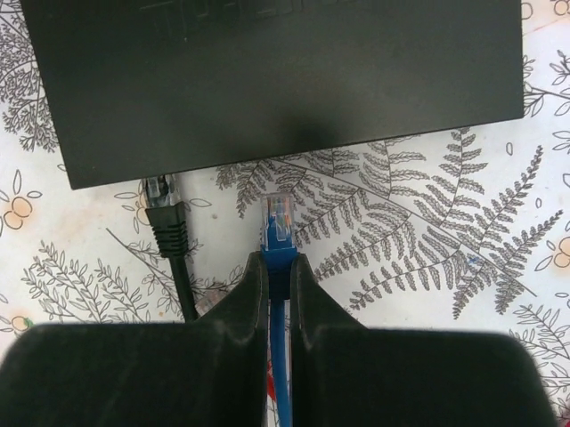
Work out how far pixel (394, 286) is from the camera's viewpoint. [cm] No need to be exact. 15 centimetres
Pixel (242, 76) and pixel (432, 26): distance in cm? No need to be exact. 6 centimetres
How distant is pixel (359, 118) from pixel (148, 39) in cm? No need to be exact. 7 centimetres
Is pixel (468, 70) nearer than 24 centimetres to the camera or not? yes
